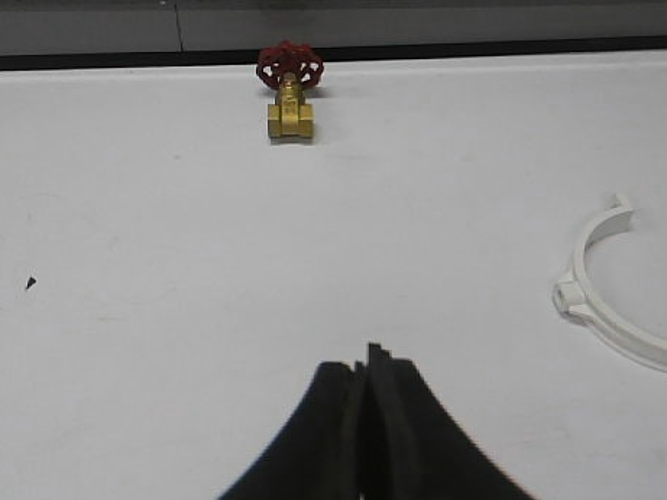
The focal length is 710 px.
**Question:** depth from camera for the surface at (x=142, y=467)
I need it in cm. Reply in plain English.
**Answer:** The surface at (x=142, y=467) is at a depth of 36.1cm.

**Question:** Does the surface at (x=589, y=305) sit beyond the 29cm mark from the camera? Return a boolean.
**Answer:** True

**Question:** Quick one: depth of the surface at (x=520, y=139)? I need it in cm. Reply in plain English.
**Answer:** The distance between the lens and the surface at (x=520, y=139) is 54.0cm.

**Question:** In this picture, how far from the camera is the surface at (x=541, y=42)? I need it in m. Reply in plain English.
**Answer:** In camera coordinates, the surface at (x=541, y=42) has a depth of 0.620m.

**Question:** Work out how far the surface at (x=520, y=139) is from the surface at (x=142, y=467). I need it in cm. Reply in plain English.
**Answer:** The surface at (x=520, y=139) and the surface at (x=142, y=467) sit about 35.5cm from each other.

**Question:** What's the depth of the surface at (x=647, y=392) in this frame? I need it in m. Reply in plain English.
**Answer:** The z-distance from the camera to the surface at (x=647, y=392) is 0.389m.

